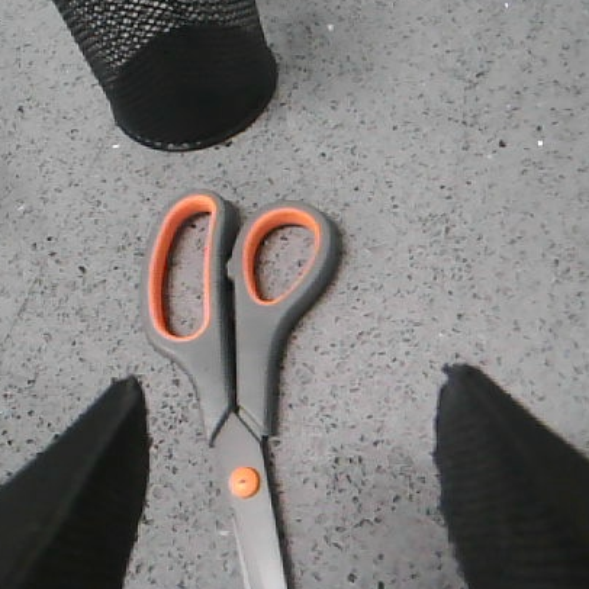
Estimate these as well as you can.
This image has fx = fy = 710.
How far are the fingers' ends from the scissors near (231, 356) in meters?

0.144 meters in a straight line.

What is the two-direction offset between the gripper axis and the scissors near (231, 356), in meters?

The in-plane displacement from the gripper axis to the scissors near (231, 356) amounts to 0.023 meters to the left and 0.062 meters down.

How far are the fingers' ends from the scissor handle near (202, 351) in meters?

0.145 meters in a straight line.

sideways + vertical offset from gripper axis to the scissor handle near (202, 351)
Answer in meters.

The gripper should go 0.033 meters to the left and 0.060 meters down.

